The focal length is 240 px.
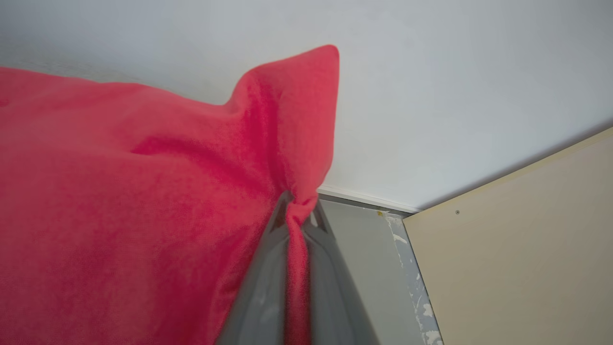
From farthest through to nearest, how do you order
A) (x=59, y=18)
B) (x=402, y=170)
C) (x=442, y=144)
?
(x=402, y=170), (x=442, y=144), (x=59, y=18)

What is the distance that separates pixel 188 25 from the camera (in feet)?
0.90

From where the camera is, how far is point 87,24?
0.25m

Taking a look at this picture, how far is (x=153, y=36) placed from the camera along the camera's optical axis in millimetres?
277

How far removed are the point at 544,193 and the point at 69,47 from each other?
0.83 metres

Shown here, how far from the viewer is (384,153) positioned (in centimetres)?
51.9

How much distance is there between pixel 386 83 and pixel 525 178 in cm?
40.2

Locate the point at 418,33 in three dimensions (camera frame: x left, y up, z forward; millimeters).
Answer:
(-154, 215, 316)

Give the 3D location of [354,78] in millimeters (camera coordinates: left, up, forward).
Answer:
(-74, 172, 360)

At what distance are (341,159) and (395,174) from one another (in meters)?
0.17

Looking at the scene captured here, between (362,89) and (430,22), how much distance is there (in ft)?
0.40

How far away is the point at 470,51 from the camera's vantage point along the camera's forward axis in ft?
1.13

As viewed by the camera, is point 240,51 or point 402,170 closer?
point 240,51

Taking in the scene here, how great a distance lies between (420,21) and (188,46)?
304 millimetres

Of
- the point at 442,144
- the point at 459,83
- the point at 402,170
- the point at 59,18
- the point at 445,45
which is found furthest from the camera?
the point at 402,170

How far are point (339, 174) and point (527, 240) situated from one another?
0.42 m

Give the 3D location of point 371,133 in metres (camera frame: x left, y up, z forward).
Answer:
(-0.128, 0.111, 0.464)

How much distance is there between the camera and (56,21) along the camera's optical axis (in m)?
0.24

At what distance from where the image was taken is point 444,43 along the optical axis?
1.088 ft

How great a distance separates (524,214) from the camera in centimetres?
49.3

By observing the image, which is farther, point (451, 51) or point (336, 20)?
point (451, 51)

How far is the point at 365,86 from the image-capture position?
0.38m
